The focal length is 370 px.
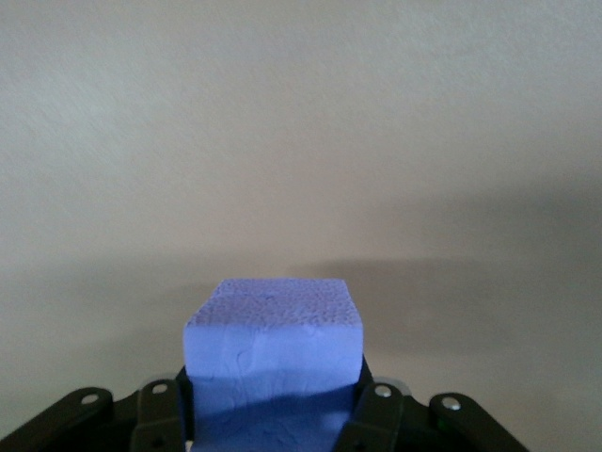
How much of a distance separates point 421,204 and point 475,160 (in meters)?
0.041

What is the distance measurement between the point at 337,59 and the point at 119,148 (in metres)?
0.141

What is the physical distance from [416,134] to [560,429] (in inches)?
9.13

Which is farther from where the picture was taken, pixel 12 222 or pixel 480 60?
pixel 12 222

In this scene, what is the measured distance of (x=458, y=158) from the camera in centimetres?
22.1

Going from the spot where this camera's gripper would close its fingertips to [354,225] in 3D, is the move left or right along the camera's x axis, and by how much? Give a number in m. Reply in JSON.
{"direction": "right", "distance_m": 0.042}

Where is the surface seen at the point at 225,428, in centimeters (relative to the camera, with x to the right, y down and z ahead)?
(-2.7, 6.7, 12.3)

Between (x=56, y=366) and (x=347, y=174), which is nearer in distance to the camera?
(x=347, y=174)

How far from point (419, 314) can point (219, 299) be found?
15.0cm

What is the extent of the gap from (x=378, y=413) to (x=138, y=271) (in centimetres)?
19.0

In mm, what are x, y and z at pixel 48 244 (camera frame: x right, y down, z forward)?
(-166, 9, 235)

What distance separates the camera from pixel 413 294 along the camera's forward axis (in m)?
0.239

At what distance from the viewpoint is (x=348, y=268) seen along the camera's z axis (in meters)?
0.236

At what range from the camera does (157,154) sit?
0.731ft

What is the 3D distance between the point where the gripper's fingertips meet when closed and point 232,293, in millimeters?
43

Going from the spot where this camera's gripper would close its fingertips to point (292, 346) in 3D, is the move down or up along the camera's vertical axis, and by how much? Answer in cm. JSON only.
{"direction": "up", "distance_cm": 2.5}

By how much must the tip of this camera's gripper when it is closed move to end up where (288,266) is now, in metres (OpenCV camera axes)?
(0.000, -0.038, 0.072)

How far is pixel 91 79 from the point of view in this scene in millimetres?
214

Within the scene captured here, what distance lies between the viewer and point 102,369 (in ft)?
0.830

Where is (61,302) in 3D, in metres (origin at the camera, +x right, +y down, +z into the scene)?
(-0.163, 0.049, 0.243)

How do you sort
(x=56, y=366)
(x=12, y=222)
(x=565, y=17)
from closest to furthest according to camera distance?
(x=565, y=17)
(x=12, y=222)
(x=56, y=366)

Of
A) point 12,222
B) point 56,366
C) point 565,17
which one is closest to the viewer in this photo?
point 565,17

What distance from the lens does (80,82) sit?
0.705ft

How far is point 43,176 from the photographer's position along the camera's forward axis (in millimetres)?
226

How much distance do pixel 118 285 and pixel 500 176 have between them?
25.4 centimetres

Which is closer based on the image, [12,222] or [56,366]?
[12,222]

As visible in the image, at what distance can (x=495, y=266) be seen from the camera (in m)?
0.234
